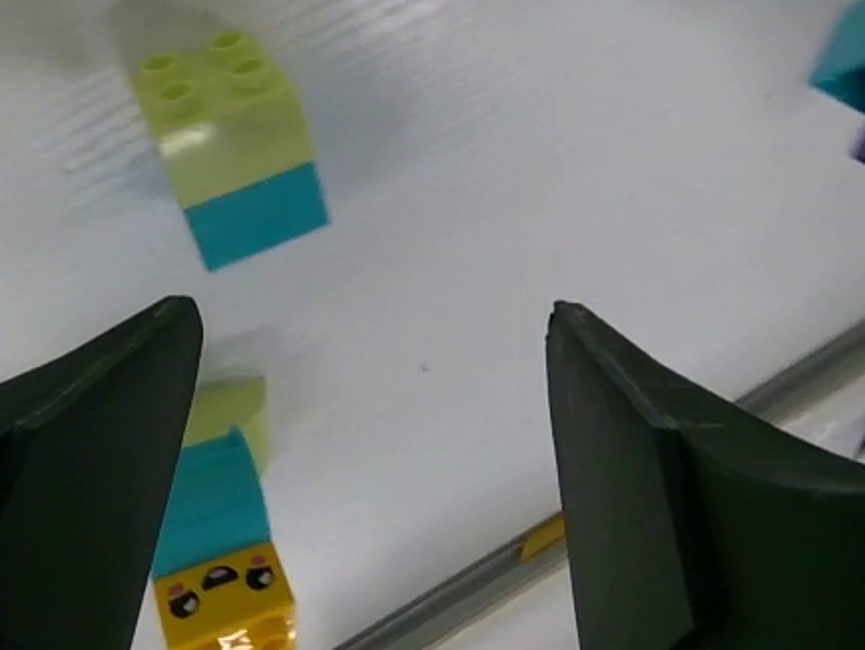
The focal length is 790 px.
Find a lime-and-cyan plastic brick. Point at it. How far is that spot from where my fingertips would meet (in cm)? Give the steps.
Where the fingertips would meet: at (358, 318), depth: about 14.9 cm
Lime-and-cyan plastic brick: at (228, 144), depth: about 16.5 cm
Forward = object depth - fingertip depth = 16.5 - 14.9 = 1.6 cm
Right of the fingertips: about -2.8 cm
Down from the fingertips: about -3.5 cm
Distance = sqrt(forward^2 + right^2 + down^2) = sqrt(1.6^2 + (-2.8)^2 + (-3.5)^2) = 4.8 cm
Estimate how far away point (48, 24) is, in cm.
16.6
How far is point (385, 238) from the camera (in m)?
0.242
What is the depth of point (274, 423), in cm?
26.7
